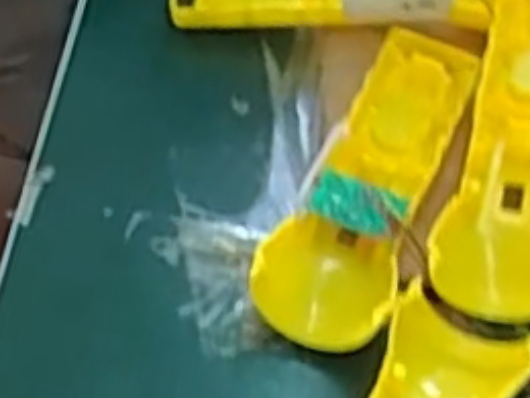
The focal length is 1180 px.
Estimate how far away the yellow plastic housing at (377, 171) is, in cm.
47.8
